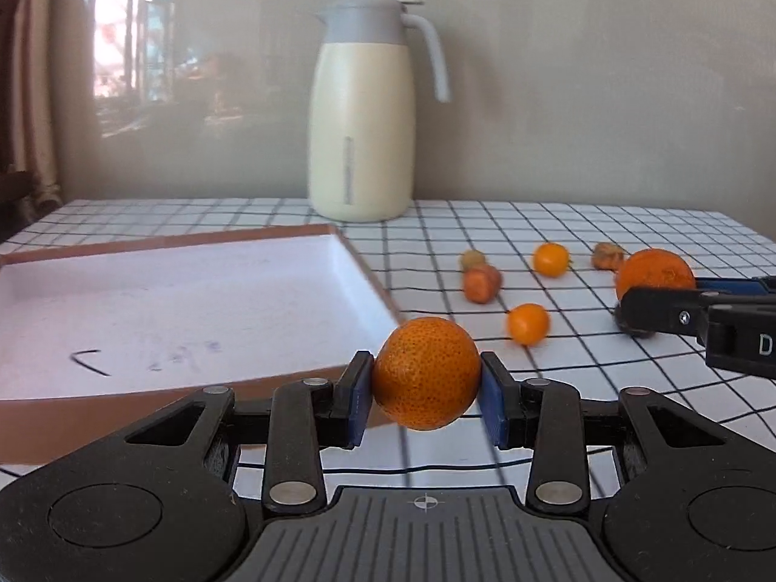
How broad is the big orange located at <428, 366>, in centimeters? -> 3.2 cm.
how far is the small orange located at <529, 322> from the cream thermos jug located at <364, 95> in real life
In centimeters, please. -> 32.2 cm.
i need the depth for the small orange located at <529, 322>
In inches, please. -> 12.2 in.
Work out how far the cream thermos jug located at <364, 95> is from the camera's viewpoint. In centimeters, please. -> 49.0 cm.
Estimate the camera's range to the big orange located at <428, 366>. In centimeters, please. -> 12.8 cm.
